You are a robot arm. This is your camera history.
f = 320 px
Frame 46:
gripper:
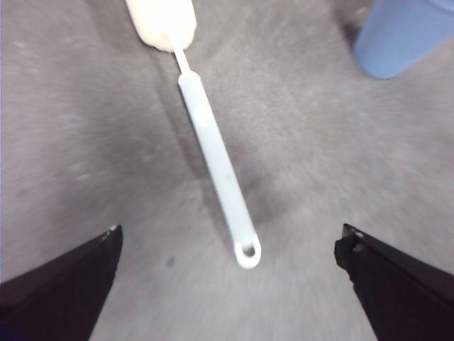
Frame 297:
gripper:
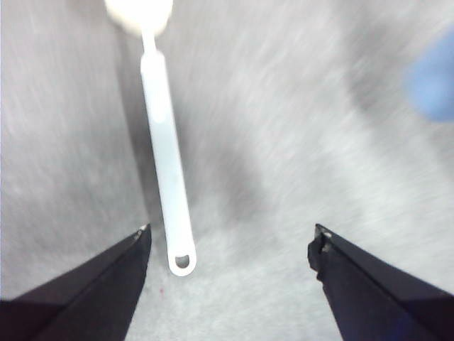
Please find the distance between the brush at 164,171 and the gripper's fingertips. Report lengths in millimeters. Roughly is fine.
About 121 millimeters straight-line.

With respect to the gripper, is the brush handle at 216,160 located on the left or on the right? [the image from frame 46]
I'm going with left.

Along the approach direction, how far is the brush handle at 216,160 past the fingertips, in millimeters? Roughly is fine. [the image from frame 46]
Roughly 133 millimeters.

